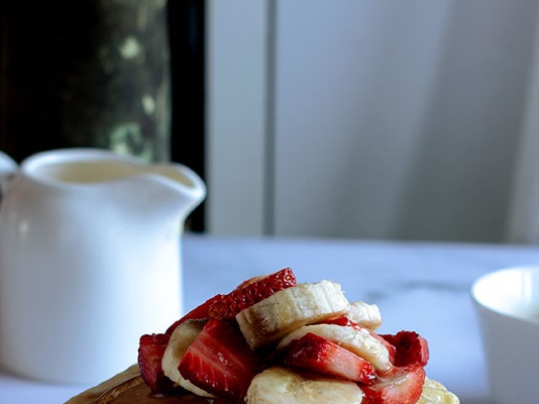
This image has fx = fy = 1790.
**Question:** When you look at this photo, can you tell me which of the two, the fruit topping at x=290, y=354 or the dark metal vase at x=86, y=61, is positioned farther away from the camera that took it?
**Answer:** The dark metal vase.

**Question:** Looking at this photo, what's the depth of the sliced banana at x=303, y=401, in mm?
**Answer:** Around 477 millimetres.

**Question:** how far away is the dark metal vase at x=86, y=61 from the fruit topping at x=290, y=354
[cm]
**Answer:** Around 36.5 centimetres.

